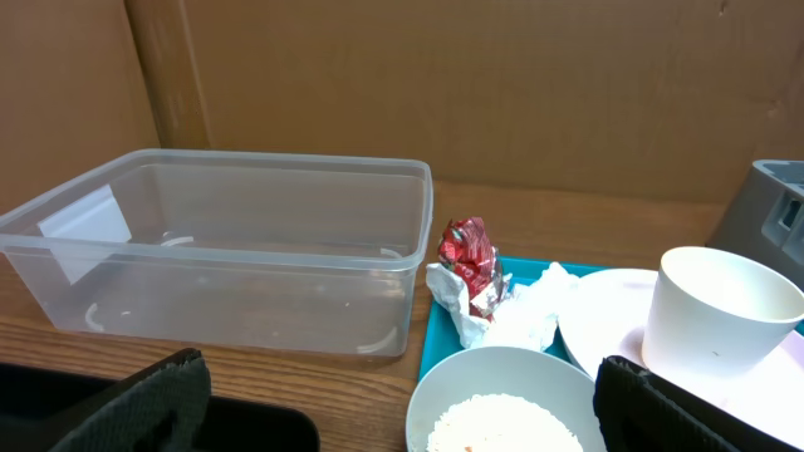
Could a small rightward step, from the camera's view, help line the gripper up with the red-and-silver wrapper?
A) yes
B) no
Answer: A
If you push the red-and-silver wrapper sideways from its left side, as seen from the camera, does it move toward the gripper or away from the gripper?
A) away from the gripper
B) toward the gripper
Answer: A
